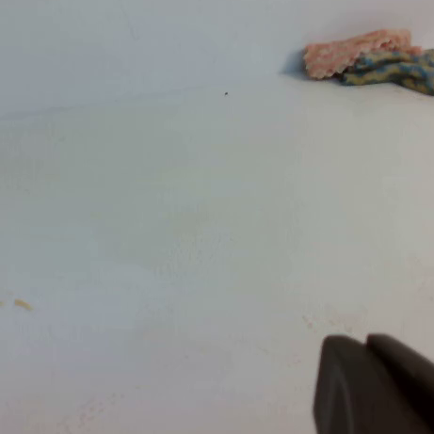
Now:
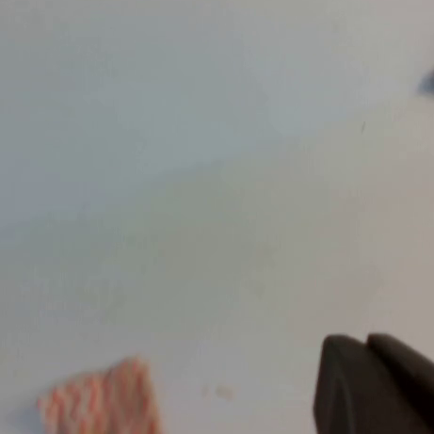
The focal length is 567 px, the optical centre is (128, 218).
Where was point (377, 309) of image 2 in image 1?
[172, 240]
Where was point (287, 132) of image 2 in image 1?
[114, 112]
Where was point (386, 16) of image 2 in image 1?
[213, 23]
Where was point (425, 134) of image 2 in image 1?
[240, 128]
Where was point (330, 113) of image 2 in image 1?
[157, 104]
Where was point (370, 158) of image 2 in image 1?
[187, 139]
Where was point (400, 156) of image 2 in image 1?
[215, 139]
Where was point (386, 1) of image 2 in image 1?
[214, 8]
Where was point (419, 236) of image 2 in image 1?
[223, 192]
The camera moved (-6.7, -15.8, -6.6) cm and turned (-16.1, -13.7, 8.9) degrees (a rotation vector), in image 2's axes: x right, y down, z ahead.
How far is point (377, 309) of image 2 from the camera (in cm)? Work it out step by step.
In image 1: (172, 240)
Lens distortion: small
Without the rotation = (172, 240) rotated by (16.1, 13.7, -8.9) degrees = (308, 56)
Disparity in y = 56 - 309 = -253 px
Pixels from centre = 56 - 218 = -162 px
Depth = (focal length × move down - pixels from centre × move ahead) / disparity = (567 × (-15.8) - (-162) × (-6.6)) / (-253) = (-8958.6 - 1069.2) / (-253) = -10027.8 / (-253) = 39.6 cm
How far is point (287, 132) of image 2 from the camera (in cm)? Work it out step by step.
In image 1: (114, 112)
Lens distortion: small
Without the rotation = (114, 112) rotated by (16.1, 13.7, -8.9) degrees = (225, -79)
Disparity in y = -79 - 132 = -211 px
Pixels from centre = -79 - 218 = -297 px
Depth = (focal length × move down - pixels from centre × move ahead) / disparity = (567 × (-15.8) - (-297) × (-6.6)) / (-211) = (-8958.6 - 1960.2) / (-211) = -10918.8 / (-211) = 51.7 cm
